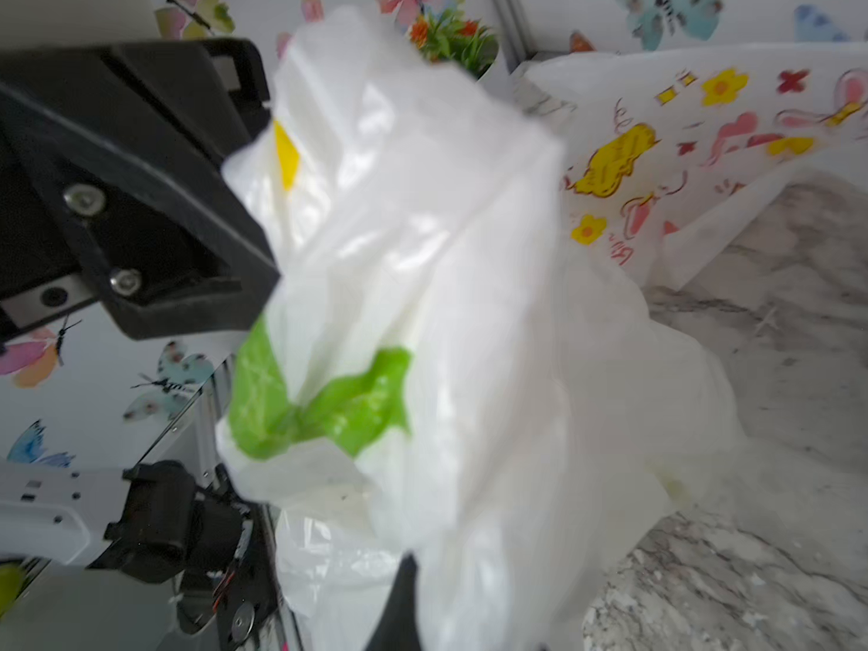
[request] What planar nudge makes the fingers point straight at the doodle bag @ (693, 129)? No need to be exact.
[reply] right: 22 centimeters and up: 6 centimeters
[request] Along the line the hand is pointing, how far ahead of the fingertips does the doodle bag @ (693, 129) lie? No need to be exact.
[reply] 32 centimeters
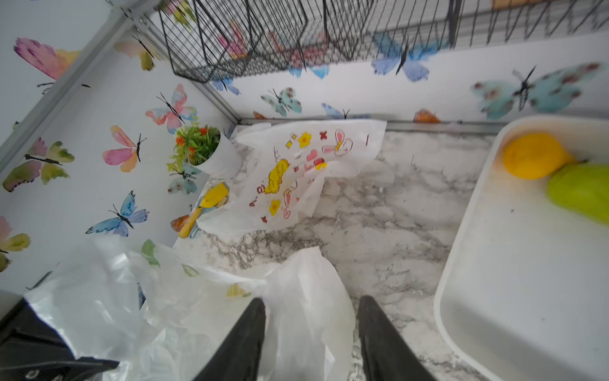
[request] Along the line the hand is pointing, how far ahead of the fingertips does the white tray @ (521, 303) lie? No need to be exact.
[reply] 14 centimeters
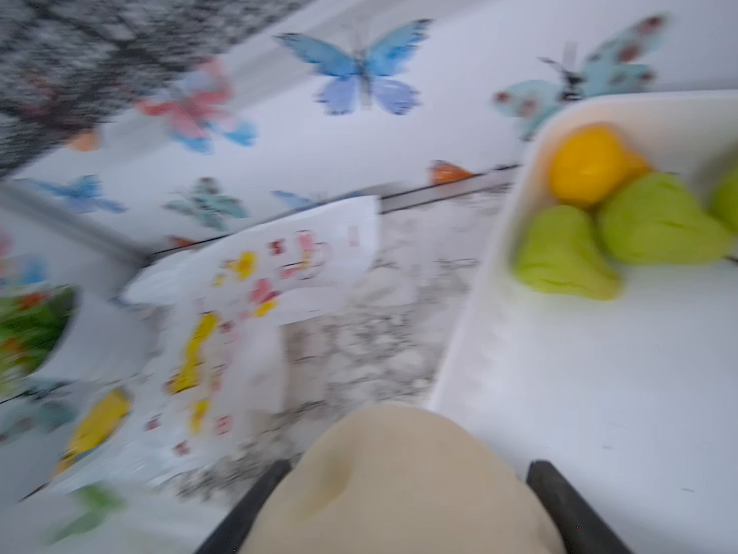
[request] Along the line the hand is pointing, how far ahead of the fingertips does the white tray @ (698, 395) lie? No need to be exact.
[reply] 13 centimeters
